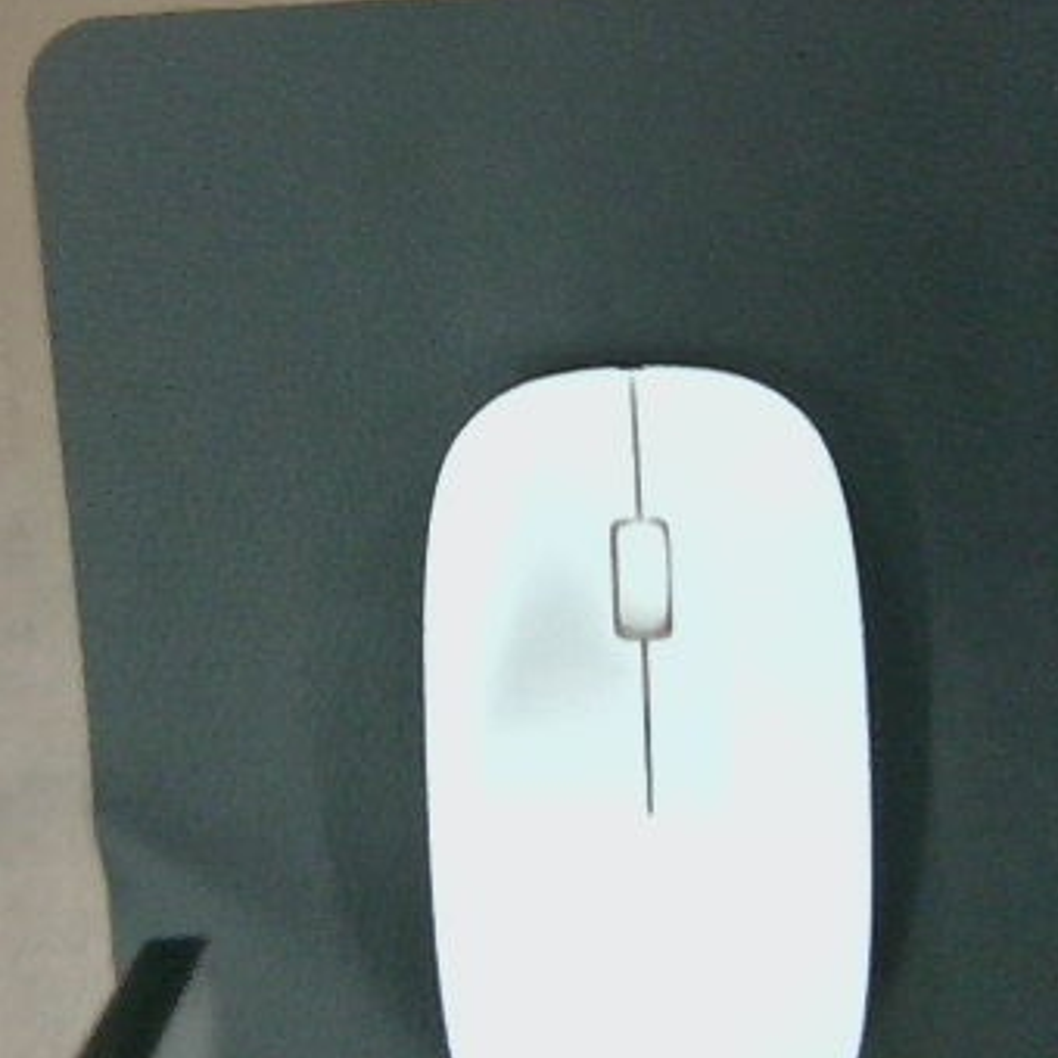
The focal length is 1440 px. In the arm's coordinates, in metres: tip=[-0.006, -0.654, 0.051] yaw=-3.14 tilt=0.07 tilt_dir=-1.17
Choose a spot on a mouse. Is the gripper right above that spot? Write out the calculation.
Mouse: pixel (648, 782)
Where the gripper would land: (642, 881)
Offset right in the image ≈ 0.001 m
Offset up in the image ≈ 0.014 m
Image right, in the arm's axes = (cos(yaw), sin(yaw)) = (cos(-3.14), sin(-3.14)) = (-1.000, -0.002)
Image up, in the arm's axes = (-sin(yaw), cos(yaw)) = (0.002, -1.000)
Move = offset right × image right + offset up × image up = 0.001 × (-1.000, -0.002) + 0.014 × (0.002, -1.000) = (-0.001, -0.014) m
Goal = tip + move = (-0.006, -0.654) + (-0.001, -0.014) = (-0.007, -0.668) m
Length of the move = √((-0.001)² + (-0.014)²) = 0.014 m
Lined up (within 0.02 m)? 0.014 < 0.02, so yes
